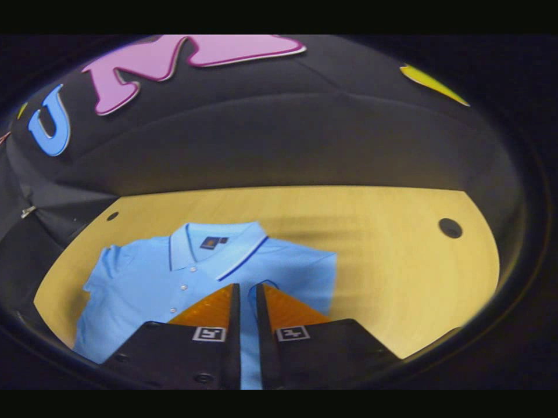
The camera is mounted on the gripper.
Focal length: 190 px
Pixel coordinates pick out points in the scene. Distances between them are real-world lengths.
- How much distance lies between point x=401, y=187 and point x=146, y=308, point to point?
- 22.1 inches
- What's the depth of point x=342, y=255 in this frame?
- 9.9 inches
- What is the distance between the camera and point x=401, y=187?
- 14.1 inches
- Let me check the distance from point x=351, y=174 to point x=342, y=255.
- 7.4 inches
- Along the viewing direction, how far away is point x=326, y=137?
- 10.9 inches
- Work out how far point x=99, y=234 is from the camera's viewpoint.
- 14.9 inches
